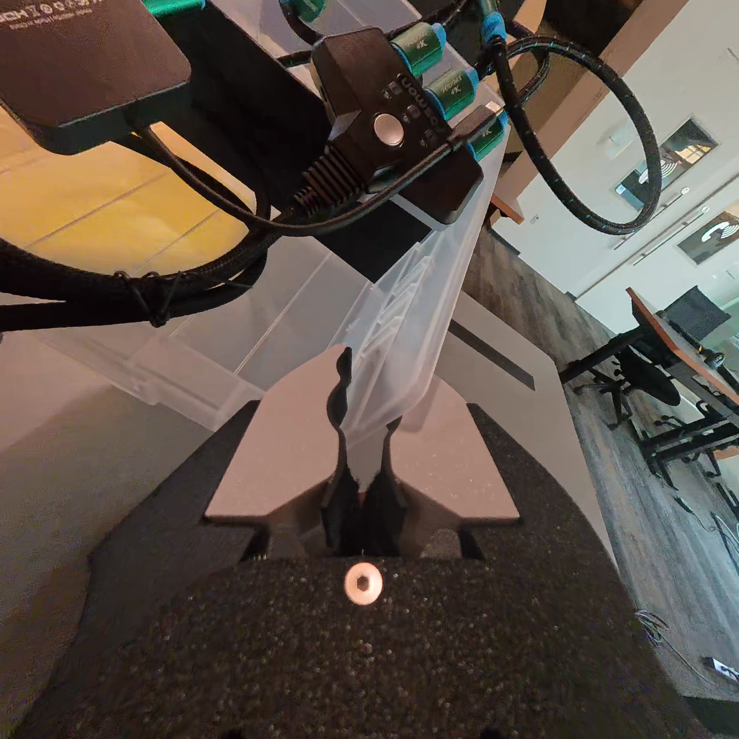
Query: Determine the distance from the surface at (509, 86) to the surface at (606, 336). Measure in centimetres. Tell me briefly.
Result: Just about 535.2 cm.
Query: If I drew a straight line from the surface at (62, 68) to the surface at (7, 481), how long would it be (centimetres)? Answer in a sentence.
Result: My estimate is 20.3 cm.
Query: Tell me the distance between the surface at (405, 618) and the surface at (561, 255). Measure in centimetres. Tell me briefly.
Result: Looks like 523.8 cm.
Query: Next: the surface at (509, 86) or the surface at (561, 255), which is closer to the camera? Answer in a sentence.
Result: That's the surface at (509, 86).
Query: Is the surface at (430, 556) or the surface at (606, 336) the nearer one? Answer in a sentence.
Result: The surface at (430, 556) is the nearer one.
